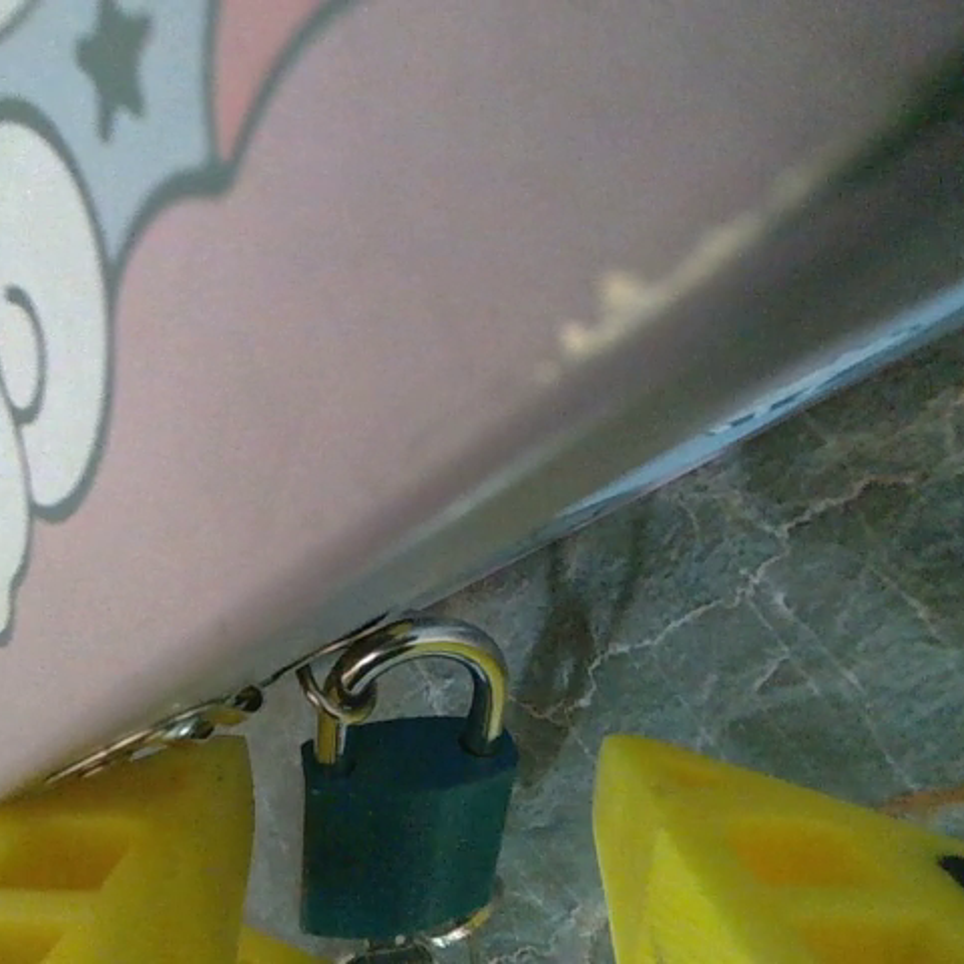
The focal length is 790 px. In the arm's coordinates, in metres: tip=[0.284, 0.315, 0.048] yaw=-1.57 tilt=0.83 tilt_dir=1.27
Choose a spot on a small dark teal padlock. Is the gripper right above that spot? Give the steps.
Small dark teal padlock: pixel (406, 820)
Spot straight below the gripper: (436, 765)
Gap right in the image ≈ -0.002 m
Gap up in the image ≈ -0.006 m
Image right, in the arm's axes = (cos(yaw), sin(yaw)) = (cos(-1.57), sin(-1.57)) = (0.001, -1.000)
Image up, in the arm's axes = (-sin(yaw), cos(yaw)) = (1.000, 0.001)
Move = gap right × image right + gap up × image up = -0.002 × (0.001, -1.000) + (-0.006) × (1.000, 0.001) = (-0.006, 0.002) m
New position = tip + move = (0.284, 0.315) + (-0.006, 0.002) = (0.278, 0.317) m
Distance to move = √((-0.006)² + 0.002²) = 0.006 m
Lined up (within 0.02 m)? 0.006 < 0.02, so yes
